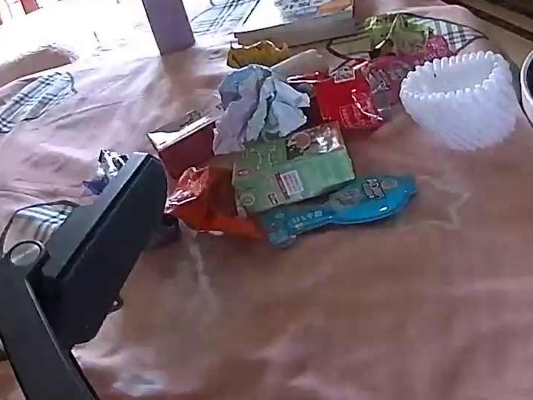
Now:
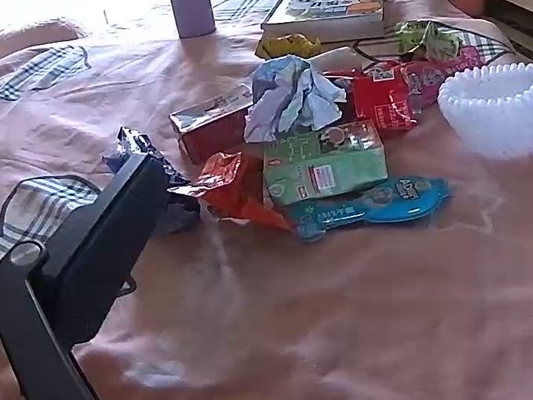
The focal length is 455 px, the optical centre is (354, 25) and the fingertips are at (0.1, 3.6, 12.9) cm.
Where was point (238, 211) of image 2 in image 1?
[209, 224]
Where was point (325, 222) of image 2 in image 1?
[295, 227]
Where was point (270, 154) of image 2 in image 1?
[239, 164]
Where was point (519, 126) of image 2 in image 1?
[483, 116]
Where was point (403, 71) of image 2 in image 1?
[365, 70]
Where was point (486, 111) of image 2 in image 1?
[447, 104]
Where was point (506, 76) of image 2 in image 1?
[464, 67]
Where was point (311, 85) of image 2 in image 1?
[273, 92]
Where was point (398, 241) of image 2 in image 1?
[367, 241]
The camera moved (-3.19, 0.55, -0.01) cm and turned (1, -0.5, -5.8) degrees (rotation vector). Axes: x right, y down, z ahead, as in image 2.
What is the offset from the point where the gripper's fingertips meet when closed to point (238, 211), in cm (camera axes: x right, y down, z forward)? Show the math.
In image 1: (209, 224)
Lens distortion: too large to triangulate
Depth by eye ≈ 25.7 cm
Right of the camera ≈ -7.2 cm
Down from the camera ≈ 11.4 cm
From the fingertips = (right, down, depth) − fingertips = (-7.2, 11.4, 25.7) − (0.1, 3.6, 12.9) = (-7.3, 7.8, 12.8) cm
Between the fingers? no
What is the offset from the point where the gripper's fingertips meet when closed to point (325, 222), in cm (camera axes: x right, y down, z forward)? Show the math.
In image 1: (295, 227)
Lens distortion: too large to triangulate
Depth by eye ≈ 27.6 cm
Right of the camera ≈ -1.8 cm
Down from the camera ≈ 12.8 cm
From the fingertips = (right, down, depth) − fingertips = (-1.8, 12.8, 27.6) − (0.1, 3.6, 12.9) = (-1.9, 9.2, 14.7) cm
Between the fingers? no
